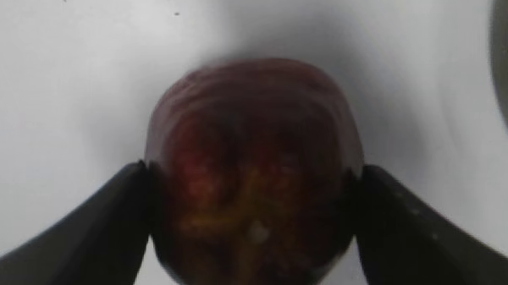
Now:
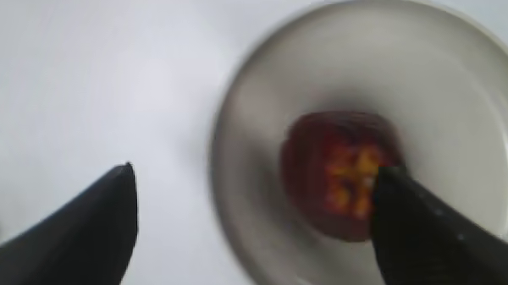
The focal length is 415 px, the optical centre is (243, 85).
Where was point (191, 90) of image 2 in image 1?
out of view
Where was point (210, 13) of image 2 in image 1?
out of view
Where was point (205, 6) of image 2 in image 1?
out of view
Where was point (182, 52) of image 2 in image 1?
out of view
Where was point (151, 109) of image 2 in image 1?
out of view
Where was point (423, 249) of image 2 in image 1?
on the gripper
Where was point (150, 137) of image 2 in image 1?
out of view
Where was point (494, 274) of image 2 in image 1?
on the gripper
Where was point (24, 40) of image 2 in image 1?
out of view
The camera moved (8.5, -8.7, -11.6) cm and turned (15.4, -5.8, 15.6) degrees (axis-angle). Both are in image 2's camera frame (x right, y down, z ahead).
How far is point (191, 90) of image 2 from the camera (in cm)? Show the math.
In image 1: out of view, so can't triangulate
Depth by eye: about 30.2 cm
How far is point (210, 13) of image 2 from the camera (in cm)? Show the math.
In image 1: out of view, so can't triangulate
Depth by eye: about 30.8 cm
